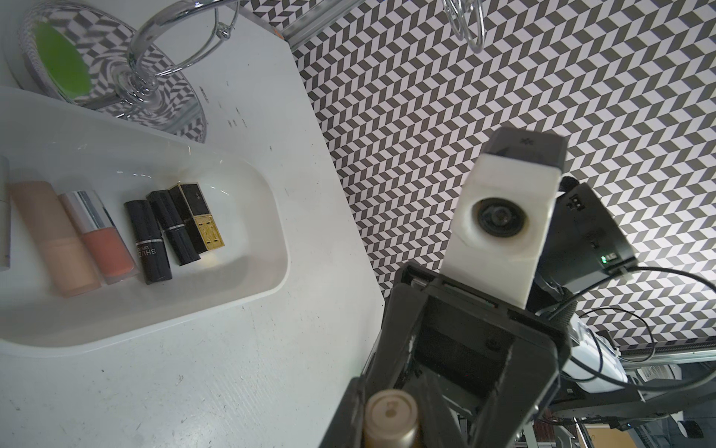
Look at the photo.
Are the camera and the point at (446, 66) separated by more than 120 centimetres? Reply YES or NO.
NO
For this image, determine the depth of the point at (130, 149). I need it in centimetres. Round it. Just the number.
24
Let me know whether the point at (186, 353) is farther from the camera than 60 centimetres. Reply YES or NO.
NO
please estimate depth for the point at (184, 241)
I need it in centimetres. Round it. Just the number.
28
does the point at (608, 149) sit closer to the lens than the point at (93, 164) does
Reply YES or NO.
NO
